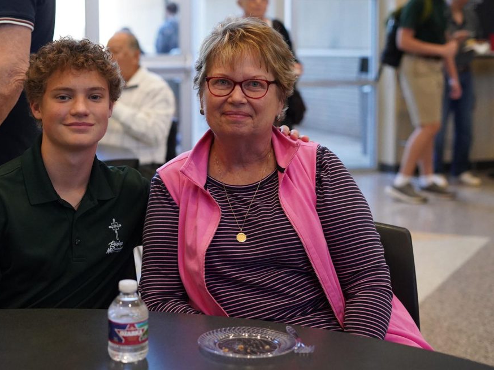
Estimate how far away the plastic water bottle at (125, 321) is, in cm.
104.7
